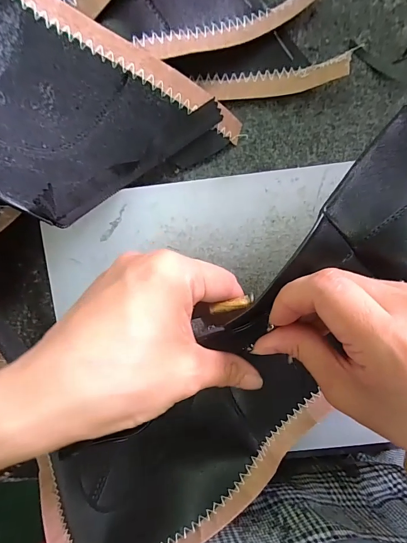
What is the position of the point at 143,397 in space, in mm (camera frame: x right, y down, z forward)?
(-24, 53, 131)

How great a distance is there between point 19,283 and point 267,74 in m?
0.237

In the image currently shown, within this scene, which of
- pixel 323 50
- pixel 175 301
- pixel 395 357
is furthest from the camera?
pixel 323 50

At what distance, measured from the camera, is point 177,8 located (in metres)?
0.254

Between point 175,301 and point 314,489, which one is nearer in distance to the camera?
point 175,301

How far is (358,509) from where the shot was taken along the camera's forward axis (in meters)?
0.225

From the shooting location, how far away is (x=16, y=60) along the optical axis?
218mm

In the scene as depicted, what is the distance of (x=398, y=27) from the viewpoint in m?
0.263

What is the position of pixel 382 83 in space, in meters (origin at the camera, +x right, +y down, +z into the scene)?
(0.130, -0.129, 0.261)

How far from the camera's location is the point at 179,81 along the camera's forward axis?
0.797 ft

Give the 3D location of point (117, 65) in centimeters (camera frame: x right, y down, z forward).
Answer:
(-4.9, -11.8, 23.5)

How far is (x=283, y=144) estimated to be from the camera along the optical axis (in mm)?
264

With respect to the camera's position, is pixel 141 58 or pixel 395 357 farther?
pixel 141 58

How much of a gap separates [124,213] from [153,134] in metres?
0.055

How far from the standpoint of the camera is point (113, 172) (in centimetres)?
24.1

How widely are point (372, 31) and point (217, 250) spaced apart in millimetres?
190

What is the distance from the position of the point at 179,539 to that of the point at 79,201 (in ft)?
0.715

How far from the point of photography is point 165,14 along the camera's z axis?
9.90 inches

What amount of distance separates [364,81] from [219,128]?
0.110m

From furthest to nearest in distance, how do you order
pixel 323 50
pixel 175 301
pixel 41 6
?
1. pixel 323 50
2. pixel 41 6
3. pixel 175 301

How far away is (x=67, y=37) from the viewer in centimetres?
22.8

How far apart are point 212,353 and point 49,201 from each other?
0.392 ft

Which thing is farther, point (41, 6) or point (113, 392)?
point (41, 6)
